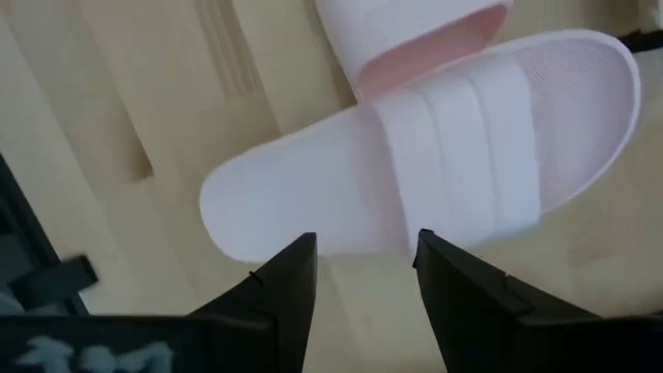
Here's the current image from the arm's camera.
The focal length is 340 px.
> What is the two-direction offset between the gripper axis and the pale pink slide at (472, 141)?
right: 0.056 metres / up: 0.020 metres
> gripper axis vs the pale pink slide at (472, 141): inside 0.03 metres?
no
